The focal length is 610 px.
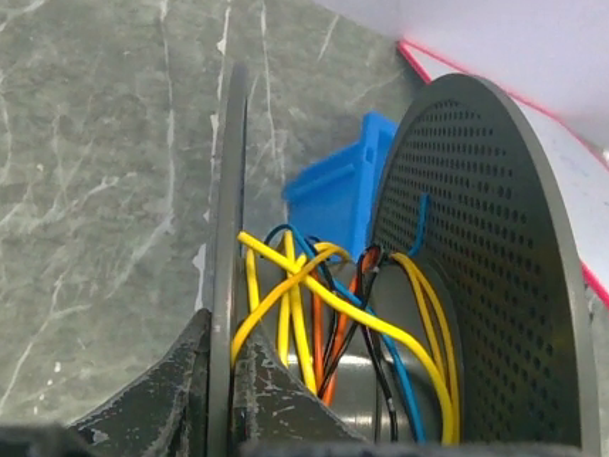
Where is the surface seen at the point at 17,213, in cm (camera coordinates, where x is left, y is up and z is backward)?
(19.6, 1.0, -40.4)

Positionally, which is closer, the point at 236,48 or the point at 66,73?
the point at 66,73

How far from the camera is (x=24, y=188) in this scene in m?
0.411

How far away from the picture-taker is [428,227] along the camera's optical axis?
0.192 m

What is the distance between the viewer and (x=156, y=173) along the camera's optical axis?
47.4cm

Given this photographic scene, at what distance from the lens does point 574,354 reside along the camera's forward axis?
11.4 cm

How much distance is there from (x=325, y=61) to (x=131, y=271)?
296mm

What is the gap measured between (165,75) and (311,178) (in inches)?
5.74

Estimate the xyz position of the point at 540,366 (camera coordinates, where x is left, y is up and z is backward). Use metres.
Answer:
(-0.047, -0.028, -0.125)

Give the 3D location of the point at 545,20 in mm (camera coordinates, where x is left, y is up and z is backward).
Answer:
(-244, 211, -650)

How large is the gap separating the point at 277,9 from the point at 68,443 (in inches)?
23.41

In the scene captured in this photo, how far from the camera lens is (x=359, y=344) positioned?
180 mm

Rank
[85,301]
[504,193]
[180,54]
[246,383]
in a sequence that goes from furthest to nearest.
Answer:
[180,54] > [85,301] > [504,193] > [246,383]

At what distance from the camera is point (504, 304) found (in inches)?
5.53

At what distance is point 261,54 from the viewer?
1.852ft

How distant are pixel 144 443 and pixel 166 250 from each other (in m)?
0.403

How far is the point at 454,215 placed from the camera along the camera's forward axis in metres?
0.172

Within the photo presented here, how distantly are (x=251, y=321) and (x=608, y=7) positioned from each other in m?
0.632

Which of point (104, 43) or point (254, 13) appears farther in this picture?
point (254, 13)

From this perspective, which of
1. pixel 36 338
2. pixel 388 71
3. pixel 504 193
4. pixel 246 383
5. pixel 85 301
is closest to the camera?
pixel 246 383

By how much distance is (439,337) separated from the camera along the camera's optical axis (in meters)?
0.172

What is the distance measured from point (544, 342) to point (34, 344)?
35.5cm

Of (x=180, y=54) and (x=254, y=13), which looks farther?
(x=254, y=13)
